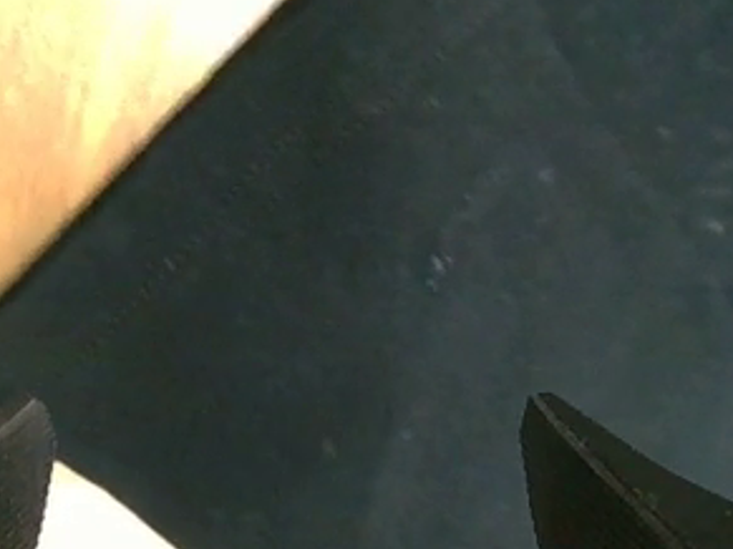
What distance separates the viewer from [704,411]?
0.695 ft

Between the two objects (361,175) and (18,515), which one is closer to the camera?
(18,515)

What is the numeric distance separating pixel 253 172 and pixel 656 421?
10.1 centimetres

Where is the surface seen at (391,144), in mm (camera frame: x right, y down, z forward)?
(4, -22, 174)

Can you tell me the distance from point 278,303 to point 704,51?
9.5 centimetres

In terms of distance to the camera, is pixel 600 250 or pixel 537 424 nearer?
pixel 537 424

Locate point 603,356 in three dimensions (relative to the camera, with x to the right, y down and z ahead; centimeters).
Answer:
(4.7, 1.6, 19.9)

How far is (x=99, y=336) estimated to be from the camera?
16.1 cm

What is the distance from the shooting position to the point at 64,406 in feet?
0.53

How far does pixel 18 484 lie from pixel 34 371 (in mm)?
30

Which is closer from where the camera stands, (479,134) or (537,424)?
(537,424)

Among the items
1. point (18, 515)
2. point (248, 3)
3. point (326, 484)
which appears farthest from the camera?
point (326, 484)

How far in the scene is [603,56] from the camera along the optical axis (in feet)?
0.61

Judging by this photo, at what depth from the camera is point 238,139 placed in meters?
0.16

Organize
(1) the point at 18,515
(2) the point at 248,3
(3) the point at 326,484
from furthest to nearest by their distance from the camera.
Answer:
(3) the point at 326,484
(2) the point at 248,3
(1) the point at 18,515

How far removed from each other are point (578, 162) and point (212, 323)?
7.4 cm

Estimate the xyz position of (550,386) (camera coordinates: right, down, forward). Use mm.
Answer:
(36, 22, 197)

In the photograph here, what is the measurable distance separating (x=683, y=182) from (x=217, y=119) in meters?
0.09

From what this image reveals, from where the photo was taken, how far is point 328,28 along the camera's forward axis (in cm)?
16.5

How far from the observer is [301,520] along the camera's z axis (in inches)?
7.17

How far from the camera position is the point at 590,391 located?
0.20 m

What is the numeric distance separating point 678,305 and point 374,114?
77mm

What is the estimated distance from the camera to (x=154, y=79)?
15.9cm
